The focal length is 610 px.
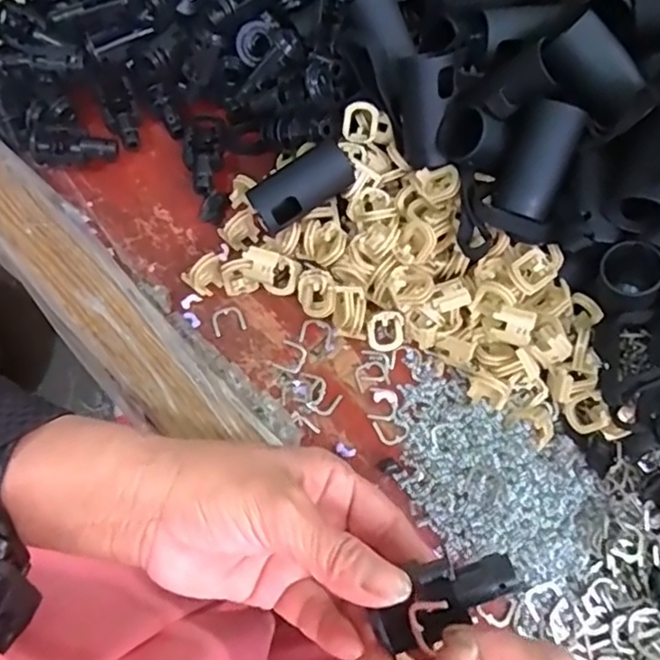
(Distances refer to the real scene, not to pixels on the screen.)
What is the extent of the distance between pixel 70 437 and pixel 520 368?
23.5cm

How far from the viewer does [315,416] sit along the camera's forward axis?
0.36m

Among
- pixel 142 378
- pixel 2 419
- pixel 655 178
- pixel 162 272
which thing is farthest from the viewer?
pixel 162 272

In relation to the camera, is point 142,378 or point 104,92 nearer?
point 142,378

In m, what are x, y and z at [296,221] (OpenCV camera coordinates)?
(-0.021, -0.067, 0.369)

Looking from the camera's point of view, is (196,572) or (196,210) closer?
(196,572)

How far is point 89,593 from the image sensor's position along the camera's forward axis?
1.049ft

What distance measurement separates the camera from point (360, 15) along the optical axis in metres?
0.35

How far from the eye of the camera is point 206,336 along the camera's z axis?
36.8 cm

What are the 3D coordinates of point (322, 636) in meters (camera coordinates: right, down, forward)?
(-0.003, 0.113, 0.229)

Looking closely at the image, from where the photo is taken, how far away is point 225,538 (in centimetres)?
22.2

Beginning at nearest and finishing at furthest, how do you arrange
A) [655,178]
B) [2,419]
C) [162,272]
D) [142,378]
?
[2,419] → [655,178] → [142,378] → [162,272]

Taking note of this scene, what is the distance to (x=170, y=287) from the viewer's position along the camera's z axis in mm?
379

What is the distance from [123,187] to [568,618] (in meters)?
0.36

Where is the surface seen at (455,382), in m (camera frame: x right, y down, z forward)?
(0.074, 0.031, 0.365)

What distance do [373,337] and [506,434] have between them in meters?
0.09

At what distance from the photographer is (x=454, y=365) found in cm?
36.2

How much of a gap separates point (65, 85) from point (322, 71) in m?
0.18

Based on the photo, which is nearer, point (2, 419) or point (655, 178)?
point (2, 419)

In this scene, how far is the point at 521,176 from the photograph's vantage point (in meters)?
0.33

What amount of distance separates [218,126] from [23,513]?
0.27m

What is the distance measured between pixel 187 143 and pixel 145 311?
0.12 metres

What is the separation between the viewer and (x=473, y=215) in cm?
34.5
